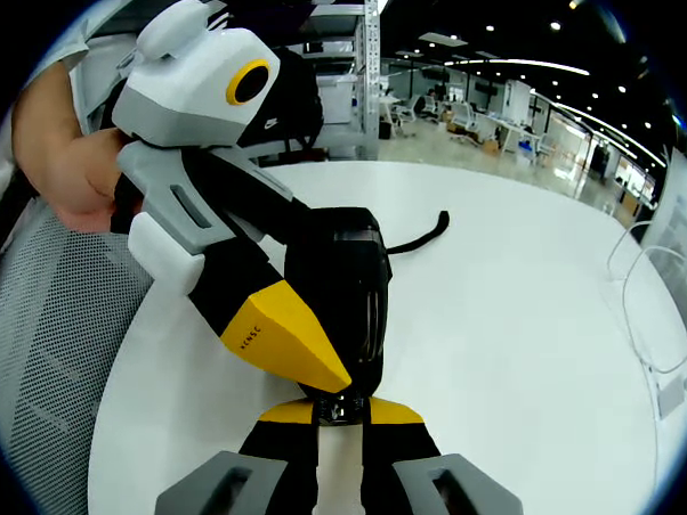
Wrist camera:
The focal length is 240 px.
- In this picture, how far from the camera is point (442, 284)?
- ~19.9 cm
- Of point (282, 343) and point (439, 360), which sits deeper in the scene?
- point (439, 360)
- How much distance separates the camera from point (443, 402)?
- ~12.3 cm
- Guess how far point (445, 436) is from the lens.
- ~10.5 cm
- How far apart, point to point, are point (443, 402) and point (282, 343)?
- ~11.6 cm
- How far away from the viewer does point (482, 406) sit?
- ~11.6 cm
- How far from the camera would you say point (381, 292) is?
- ~10.5 cm
